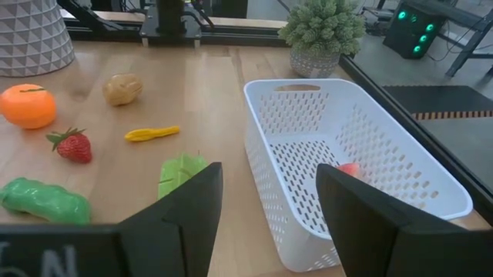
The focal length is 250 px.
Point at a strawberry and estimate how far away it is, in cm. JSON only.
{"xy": [71, 142], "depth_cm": 27.0}
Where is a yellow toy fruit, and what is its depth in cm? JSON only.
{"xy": [122, 88], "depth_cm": 35.0}
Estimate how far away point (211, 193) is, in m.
0.080
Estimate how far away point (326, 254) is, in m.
0.184
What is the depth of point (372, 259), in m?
0.071
